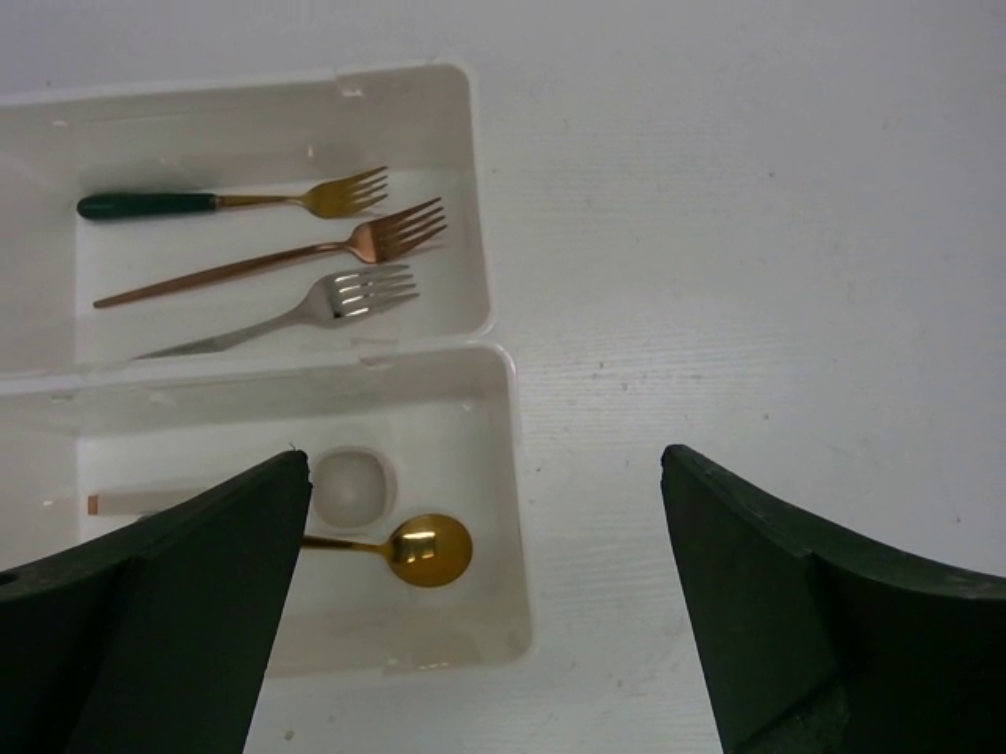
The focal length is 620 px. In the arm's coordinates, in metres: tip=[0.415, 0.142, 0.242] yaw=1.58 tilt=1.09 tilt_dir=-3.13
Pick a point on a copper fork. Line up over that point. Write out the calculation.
Copper fork: at (382, 239)
Where the gripper would land: (499, 492)
Offset right in the picture ≈ -0.069 m
Offset up in the picture ≈ 0.150 m
Picture right, in the arm's axes = (cos(yaw), sin(yaw)) = (cos(1.58), sin(1.58)) = (-0.009, 1.000)
Picture up, in the arm's axes = (-sin(yaw), cos(yaw)) = (-1.000, -0.009)
Move = offset right × picture right + offset up × picture up = -0.069 × (-0.009, 1.000) + 0.150 × (-1.000, -0.009) = (-0.149, -0.070) m
Target = tip + move = (0.415, 0.142) + (-0.149, -0.070) = (0.266, 0.072) m
Distance to move = √((-0.149)² + (-0.070)²) = 0.165 m
Lined up already (within 0.02 m)? 0.165 ≥ 0.02, so no
